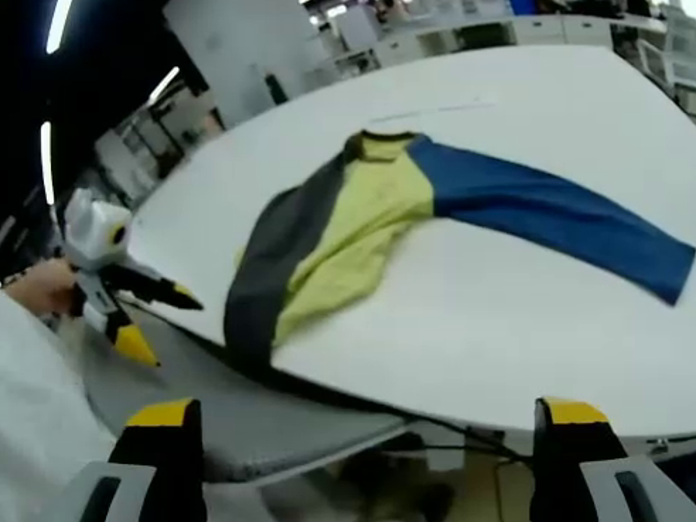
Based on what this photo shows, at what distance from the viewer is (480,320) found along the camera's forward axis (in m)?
0.238

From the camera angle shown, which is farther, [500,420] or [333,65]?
[333,65]

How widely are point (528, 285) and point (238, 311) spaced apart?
1.069 ft

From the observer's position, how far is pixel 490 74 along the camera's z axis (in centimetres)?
62.2

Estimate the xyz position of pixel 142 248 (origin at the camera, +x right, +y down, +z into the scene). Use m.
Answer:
(-0.754, -0.053, 0.914)

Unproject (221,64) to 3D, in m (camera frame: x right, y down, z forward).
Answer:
(-1.427, -2.172, 2.590)

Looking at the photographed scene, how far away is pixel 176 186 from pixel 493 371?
1584mm

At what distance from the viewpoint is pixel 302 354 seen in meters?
0.300

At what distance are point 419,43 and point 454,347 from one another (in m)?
2.525

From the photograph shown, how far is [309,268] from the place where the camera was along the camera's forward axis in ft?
1.145

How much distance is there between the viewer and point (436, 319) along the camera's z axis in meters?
0.260

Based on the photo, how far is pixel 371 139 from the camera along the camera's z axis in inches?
21.11

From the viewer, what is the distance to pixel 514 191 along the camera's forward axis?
0.990ft

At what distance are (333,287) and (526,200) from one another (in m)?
0.236

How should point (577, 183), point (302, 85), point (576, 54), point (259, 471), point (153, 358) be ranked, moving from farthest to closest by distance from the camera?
point (302, 85), point (576, 54), point (577, 183), point (153, 358), point (259, 471)

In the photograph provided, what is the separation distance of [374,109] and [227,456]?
79.4 centimetres

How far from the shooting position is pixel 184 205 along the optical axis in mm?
949

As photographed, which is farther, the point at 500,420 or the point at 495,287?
the point at 495,287

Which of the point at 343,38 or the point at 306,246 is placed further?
the point at 343,38

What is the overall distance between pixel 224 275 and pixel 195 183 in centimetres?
81.7

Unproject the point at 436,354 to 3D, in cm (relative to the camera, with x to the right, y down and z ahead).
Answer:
(7.4, 7.9, 23.7)

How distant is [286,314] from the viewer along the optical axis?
0.323 meters

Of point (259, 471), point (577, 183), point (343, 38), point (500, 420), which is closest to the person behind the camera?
point (259, 471)
